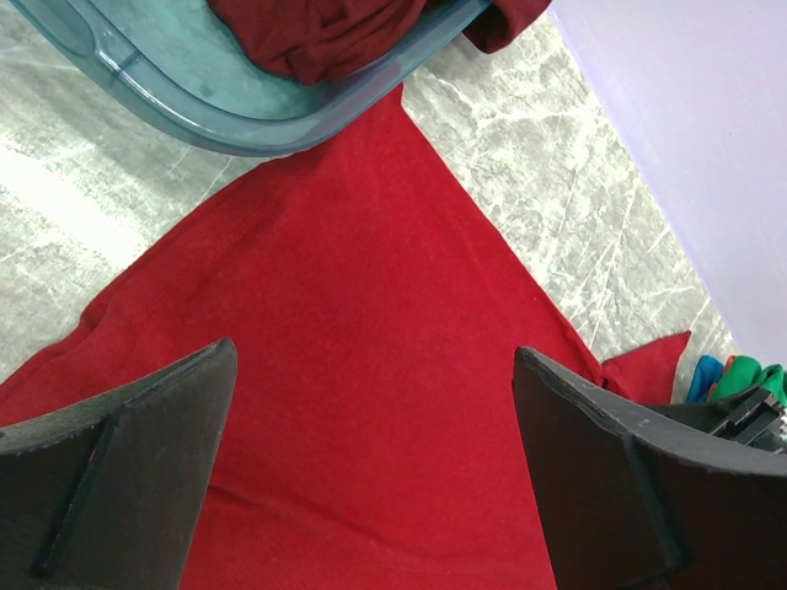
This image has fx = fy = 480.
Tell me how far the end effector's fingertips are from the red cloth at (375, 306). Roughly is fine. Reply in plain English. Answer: I'd put it at 0.21 m.
